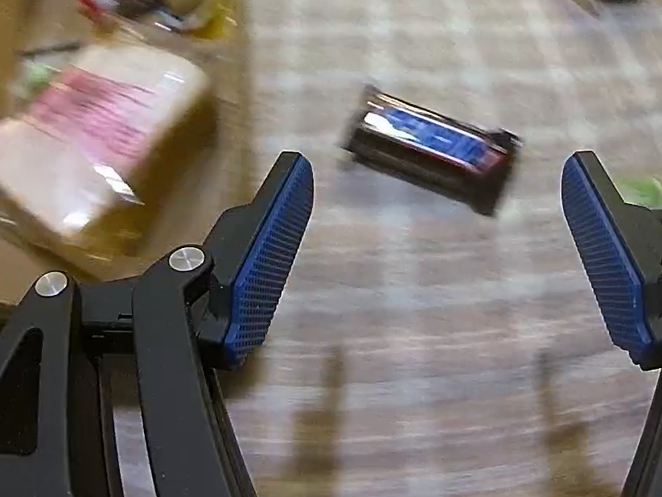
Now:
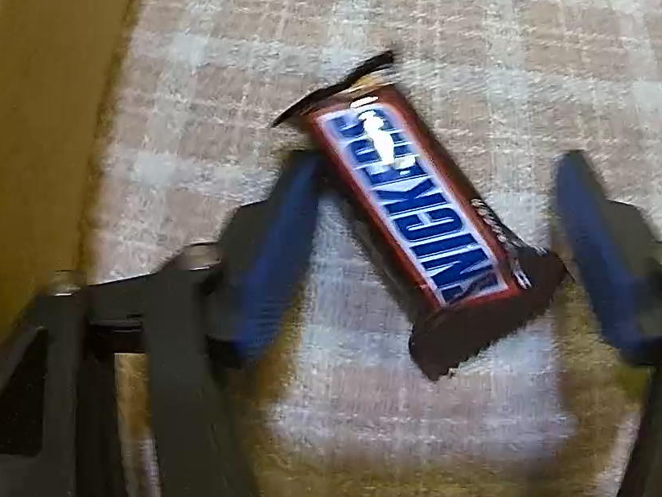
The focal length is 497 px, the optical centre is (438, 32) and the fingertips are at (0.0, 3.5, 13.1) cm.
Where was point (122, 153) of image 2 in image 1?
[261, 140]
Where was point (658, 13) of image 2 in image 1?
[561, 29]
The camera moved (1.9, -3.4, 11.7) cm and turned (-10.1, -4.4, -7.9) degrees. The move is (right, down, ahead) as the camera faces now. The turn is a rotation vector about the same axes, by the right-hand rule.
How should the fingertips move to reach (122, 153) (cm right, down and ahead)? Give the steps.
Match in image 1: (261, 140)
Lens distortion: too large to triangulate
Depth ≈ 11.5 cm
Right of the camera ≈ -8.8 cm
Down from the camera ≈ 3.4 cm
From the fingertips = (right, down, depth) − fingertips = (-8.8, 3.4, 11.5) − (0.0, 3.5, 13.1) = (-8.8, -0.1, -1.6) cm
If I closed now, would that point be between the fingertips? no
